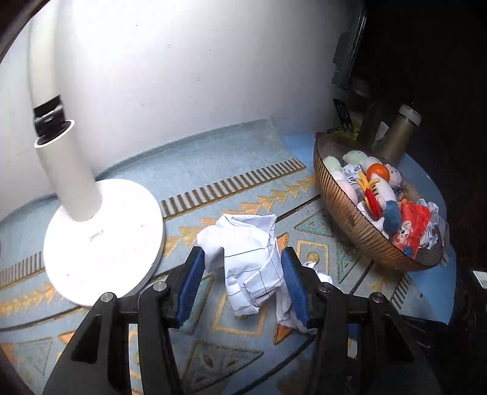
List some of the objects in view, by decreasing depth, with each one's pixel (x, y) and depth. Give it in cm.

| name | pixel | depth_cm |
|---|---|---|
| orange ball | [380, 170] | 20.8 |
| red plush toy | [370, 200] | 17.2 |
| brown glass bowl | [364, 235] | 14.9 |

